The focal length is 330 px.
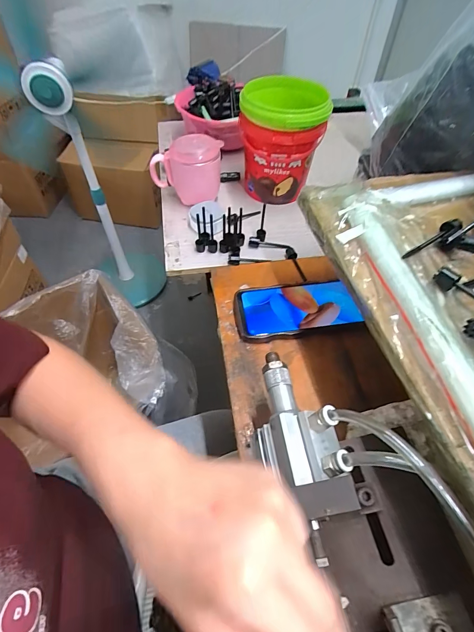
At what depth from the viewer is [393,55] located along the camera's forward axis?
4.670 ft

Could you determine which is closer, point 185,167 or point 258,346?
point 258,346

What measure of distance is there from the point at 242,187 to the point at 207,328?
2.322 ft

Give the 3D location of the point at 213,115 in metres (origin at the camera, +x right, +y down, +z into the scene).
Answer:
(-0.045, -0.387, 0.634)

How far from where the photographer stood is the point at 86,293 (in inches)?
32.96

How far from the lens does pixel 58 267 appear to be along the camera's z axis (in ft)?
5.386

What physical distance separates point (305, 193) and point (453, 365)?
0.235 metres

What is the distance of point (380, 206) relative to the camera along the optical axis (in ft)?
1.066

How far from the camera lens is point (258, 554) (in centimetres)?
13.5

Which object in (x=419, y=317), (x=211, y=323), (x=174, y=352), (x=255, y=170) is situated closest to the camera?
(x=419, y=317)

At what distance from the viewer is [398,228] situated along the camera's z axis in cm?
31.0

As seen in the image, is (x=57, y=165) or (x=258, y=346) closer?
(x=258, y=346)

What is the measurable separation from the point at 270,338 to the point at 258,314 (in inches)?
1.36

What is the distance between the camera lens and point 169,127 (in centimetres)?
74.7

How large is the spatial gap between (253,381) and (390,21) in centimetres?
178.9

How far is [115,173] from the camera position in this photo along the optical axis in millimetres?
1391

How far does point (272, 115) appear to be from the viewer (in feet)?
1.484

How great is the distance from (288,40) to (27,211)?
59.80 inches

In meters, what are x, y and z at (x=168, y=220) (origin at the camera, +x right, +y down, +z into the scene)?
(-0.113, -0.157, 0.539)

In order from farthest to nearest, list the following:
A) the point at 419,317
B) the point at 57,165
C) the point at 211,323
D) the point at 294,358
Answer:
the point at 57,165 → the point at 211,323 → the point at 294,358 → the point at 419,317

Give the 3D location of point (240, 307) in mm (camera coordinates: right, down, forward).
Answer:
(4, -11, 421)

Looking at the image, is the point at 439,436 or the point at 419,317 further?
the point at 419,317
